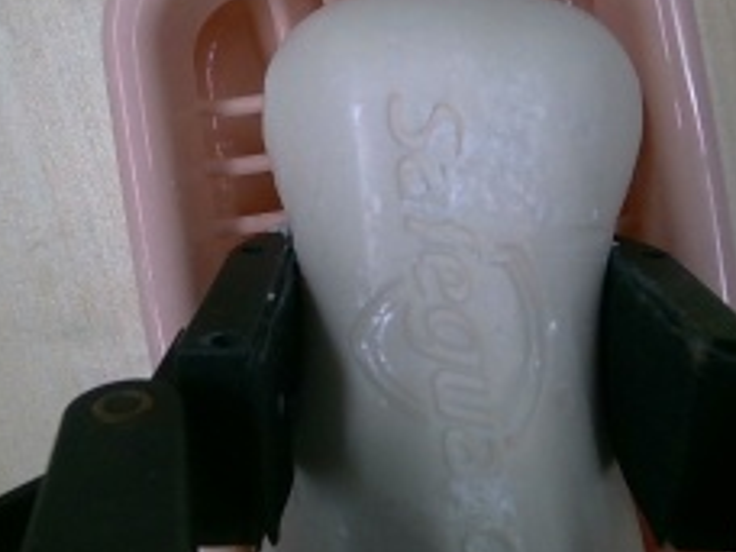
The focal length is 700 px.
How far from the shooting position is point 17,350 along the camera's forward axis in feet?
0.444

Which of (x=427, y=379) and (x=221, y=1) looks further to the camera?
(x=221, y=1)

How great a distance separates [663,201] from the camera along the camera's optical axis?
0.102 m

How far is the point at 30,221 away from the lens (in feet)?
0.437

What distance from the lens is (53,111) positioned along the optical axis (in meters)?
0.132

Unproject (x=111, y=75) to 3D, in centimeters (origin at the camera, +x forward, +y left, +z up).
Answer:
(9.8, 3.6, 2.9)

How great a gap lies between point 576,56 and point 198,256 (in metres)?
0.059

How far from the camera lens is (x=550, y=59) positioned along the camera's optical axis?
7.0cm

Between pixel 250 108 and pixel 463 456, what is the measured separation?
0.066 m

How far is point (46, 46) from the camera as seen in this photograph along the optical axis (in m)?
0.131

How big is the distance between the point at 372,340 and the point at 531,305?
0.052 ft

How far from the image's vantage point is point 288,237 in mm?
98

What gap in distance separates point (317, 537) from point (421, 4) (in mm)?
57

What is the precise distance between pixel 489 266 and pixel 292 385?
0.083ft

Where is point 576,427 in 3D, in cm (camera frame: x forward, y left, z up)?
(7.1, -2.1, -1.5)

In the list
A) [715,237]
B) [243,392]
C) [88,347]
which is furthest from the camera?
[88,347]

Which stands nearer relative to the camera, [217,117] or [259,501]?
[259,501]

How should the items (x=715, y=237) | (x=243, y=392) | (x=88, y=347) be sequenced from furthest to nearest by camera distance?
(x=88, y=347), (x=715, y=237), (x=243, y=392)

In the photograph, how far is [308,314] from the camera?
0.077 meters

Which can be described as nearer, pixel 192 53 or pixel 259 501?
pixel 259 501

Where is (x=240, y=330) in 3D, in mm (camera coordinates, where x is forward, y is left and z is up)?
(68, 12, -5)

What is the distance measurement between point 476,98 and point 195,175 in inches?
1.95

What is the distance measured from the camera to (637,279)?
0.076 metres
